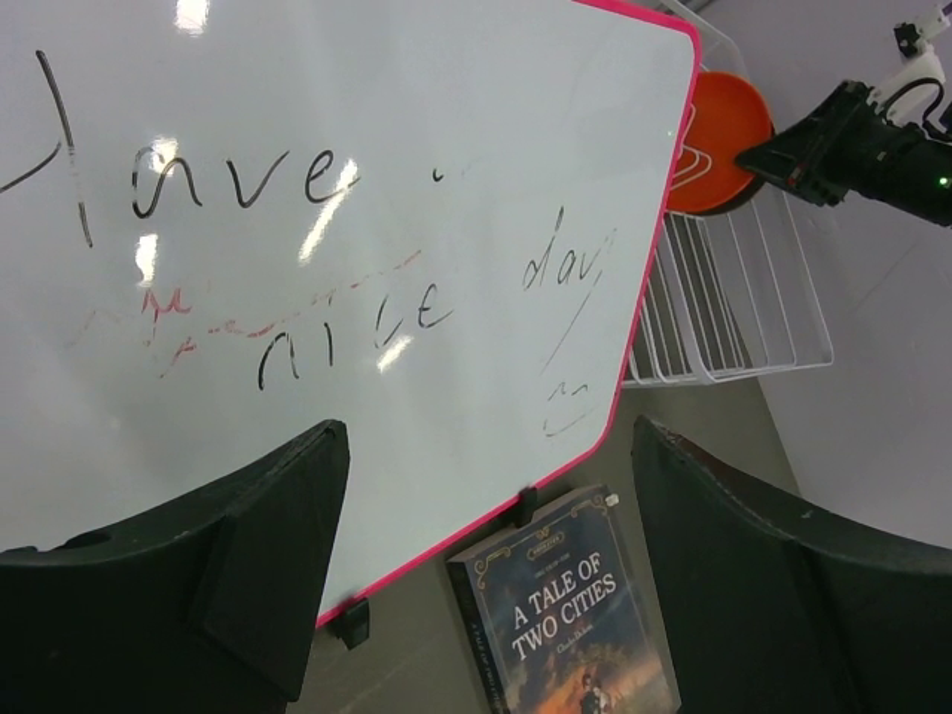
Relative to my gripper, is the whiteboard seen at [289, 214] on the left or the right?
left
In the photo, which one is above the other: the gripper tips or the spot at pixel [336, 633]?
the gripper tips
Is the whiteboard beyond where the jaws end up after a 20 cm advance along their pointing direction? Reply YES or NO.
NO
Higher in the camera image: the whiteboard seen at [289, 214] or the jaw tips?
the whiteboard seen at [289, 214]
